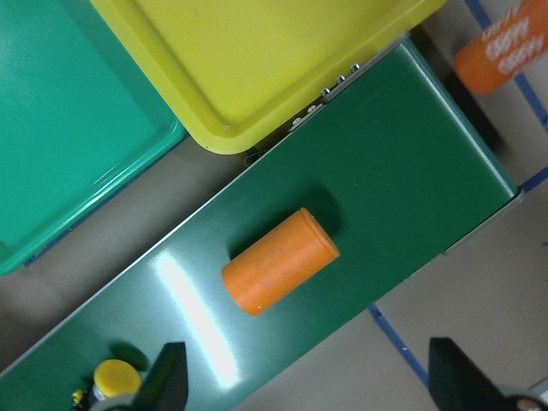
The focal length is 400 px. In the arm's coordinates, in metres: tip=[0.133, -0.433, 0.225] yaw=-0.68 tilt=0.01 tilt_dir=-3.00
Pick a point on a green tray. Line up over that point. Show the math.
Green tray: pixel (84, 122)
Spot straight below the gripper: (293, 262)
Gap right in the picture ~ -0.188 m
Gap up in the picture ~ 0.114 m
Picture right, in the arm's axes = (cos(yaw), sin(yaw)) = (cos(-0.68), sin(-0.68)) = (0.778, -0.629)
Picture up, in the arm's axes = (-sin(yaw), cos(yaw)) = (0.629, 0.778)
Move = gap right * picture right + gap up * picture up = -0.188 * (0.778, -0.629) + 0.114 * (0.629, 0.778) = (-0.075, 0.207) m
Goal = tip + move = (0.133, -0.433) + (-0.075, 0.207) = (0.058, -0.226) m
Length of the move = sqrt((-0.075)**2 + 0.207**2) = 0.220 m
Lined up before moving (within 0.02 m)? 0.220 >= 0.02, so no
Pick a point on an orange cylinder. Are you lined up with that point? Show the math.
Orange cylinder: pixel (297, 248)
Spot straight below the gripper: (293, 262)
Gap right in the picture ~ 0.003 m
Gap up in the picture ~ 0.010 m
Picture right, in the arm's axes = (cos(yaw), sin(yaw)) = (cos(-0.68), sin(-0.68)) = (0.778, -0.629)
Picture up, in the arm's axes = (-sin(yaw), cos(yaw)) = (0.629, 0.778)
Move = gap right * picture right + gap up * picture up = 0.003 * (0.778, -0.629) + 0.010 * (0.629, 0.778) = (0.009, 0.006) m
Goal = tip + move = (0.133, -0.433) + (0.009, 0.006) = (0.142, -0.427) m
Length of the move = sqrt(0.009**2 + 0.006**2) = 0.011 m
Lined up (within 0.02 m)? 0.011 < 0.02, so yes
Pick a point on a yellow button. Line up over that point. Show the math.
Yellow button: pixel (115, 377)
Spot straight below the gripper: (293, 262)
Gap right in the picture ~ -0.148 m
Gap up in the picture ~ -0.100 m
Picture right, in the arm's axes = (cos(yaw), sin(yaw)) = (cos(-0.68), sin(-0.68)) = (0.778, -0.629)
Picture up, in the arm's axes = (-sin(yaw), cos(yaw)) = (0.629, 0.778)
Move = gap right * picture right + gap up * picture up = -0.148 * (0.778, -0.629) + (-0.100) * (0.629, 0.778) = (-0.178, 0.015) m
Goal = tip + move = (0.133, -0.433) + (-0.178, 0.015) = (-0.045, -0.418) m
Length of the move = sqrt((-0.178)**2 + 0.015**2) = 0.179 m
Lined up before moving (within 0.02 m)? 0.179 >= 0.02, so no
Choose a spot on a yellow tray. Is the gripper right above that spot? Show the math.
Yellow tray: pixel (236, 66)
Spot straight below the gripper: (293, 262)
Gap right in the picture ~ -0.045 m
Gap up in the picture ~ 0.160 m
Picture right, in the arm's axes = (cos(yaw), sin(yaw)) = (cos(-0.68), sin(-0.68)) = (0.778, -0.629)
Picture up, in the arm's axes = (-sin(yaw), cos(yaw)) = (0.629, 0.778)
Move = gap right * picture right + gap up * picture up = -0.045 * (0.778, -0.629) + 0.160 * (0.629, 0.778) = (0.066, 0.153) m
Goal = tip + move = (0.133, -0.433) + (0.066, 0.153) = (0.199, -0.280) m
Length of the move = sqrt(0.066**2 + 0.153**2) = 0.167 m
Lined up (within 0.02 m)? 0.167 >= 0.02, so no
